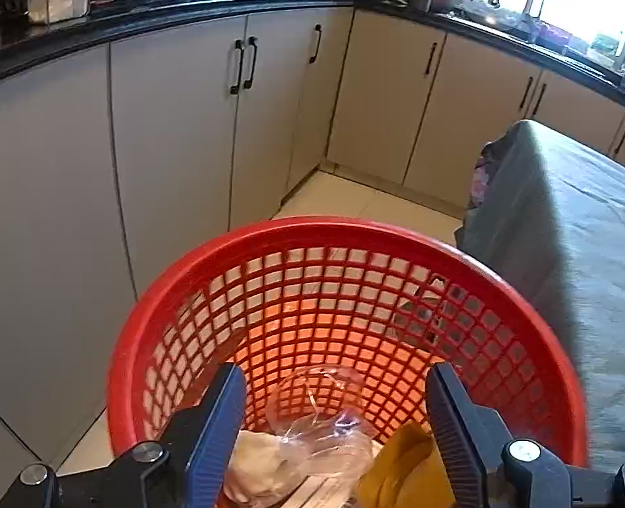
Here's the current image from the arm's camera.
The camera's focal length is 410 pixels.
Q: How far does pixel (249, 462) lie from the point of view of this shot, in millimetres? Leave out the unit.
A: 237
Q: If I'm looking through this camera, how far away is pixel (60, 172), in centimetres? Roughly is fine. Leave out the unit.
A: 49
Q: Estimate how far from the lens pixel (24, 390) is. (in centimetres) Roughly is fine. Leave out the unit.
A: 53
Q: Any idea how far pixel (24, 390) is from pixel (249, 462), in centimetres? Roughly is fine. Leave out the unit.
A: 53
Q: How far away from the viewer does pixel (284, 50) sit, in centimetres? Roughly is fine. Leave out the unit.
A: 100
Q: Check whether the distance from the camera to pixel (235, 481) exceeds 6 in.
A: Yes
